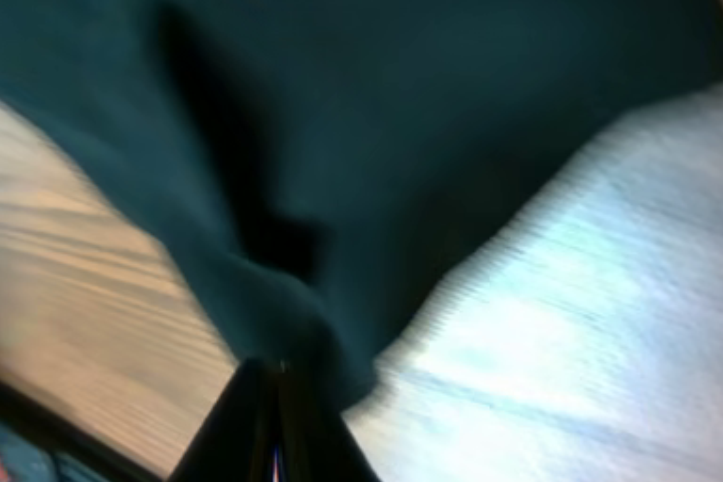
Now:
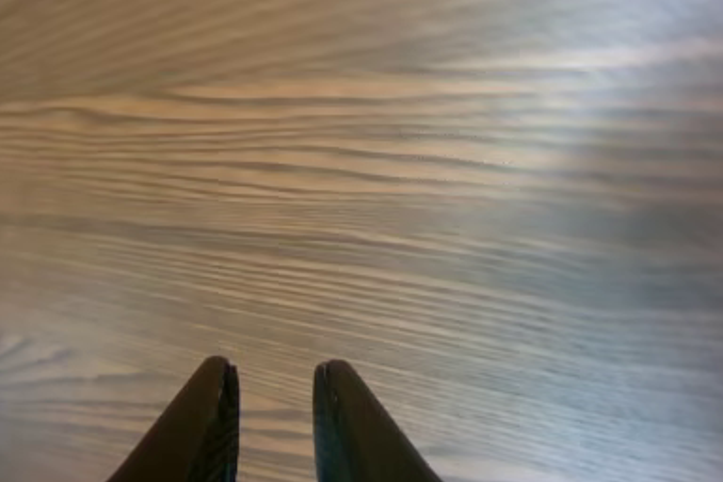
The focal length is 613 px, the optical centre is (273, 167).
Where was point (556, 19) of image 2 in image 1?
out of view
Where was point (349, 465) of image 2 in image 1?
on the gripper
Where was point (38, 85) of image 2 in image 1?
out of view
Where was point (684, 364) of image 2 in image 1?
out of view
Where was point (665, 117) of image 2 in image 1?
out of view
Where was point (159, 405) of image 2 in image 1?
[119, 251]
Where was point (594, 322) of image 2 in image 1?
out of view
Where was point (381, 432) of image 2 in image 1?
on the gripper
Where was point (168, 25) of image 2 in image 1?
out of view
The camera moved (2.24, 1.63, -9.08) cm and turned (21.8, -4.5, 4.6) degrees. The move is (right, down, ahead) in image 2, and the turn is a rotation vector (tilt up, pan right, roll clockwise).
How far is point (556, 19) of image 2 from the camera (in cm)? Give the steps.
In image 1: out of view, so can't triangulate
Depth ≈ 21.1 cm
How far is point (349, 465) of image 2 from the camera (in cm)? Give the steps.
In image 1: it moves with the camera, so can't triangulate
Depth ≈ 6.5 cm
